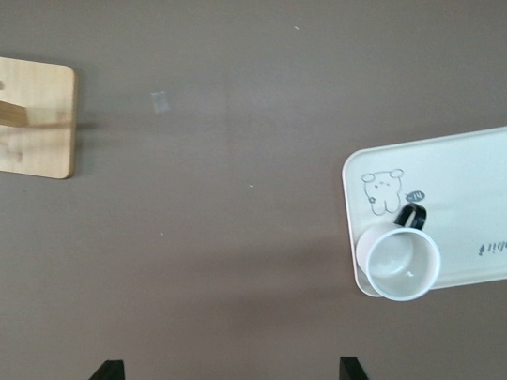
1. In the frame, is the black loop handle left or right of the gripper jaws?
right
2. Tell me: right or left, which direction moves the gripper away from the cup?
left
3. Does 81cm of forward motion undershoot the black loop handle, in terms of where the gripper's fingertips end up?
No
